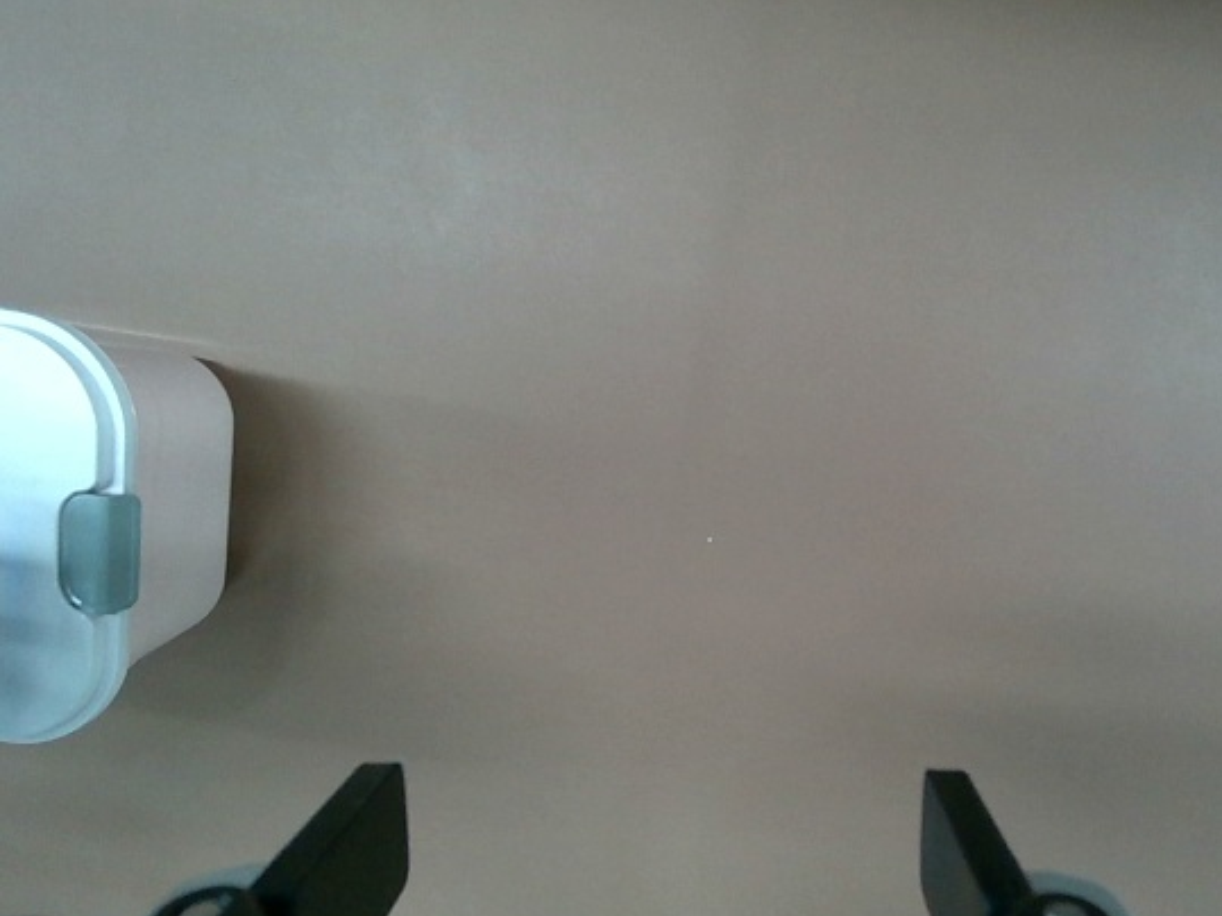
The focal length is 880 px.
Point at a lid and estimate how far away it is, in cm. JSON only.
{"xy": [69, 418], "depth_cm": 43.5}
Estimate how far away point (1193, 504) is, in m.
0.573
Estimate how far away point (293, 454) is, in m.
0.600
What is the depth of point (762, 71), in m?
0.549
